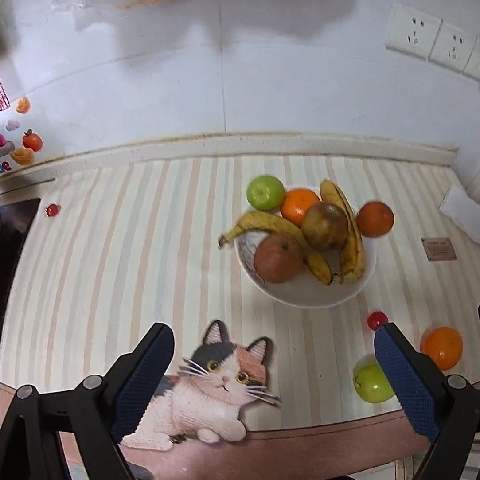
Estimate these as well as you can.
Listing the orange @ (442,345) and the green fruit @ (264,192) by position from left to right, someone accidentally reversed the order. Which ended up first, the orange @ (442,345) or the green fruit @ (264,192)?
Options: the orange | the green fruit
the orange

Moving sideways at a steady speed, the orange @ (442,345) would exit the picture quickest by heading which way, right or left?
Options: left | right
right

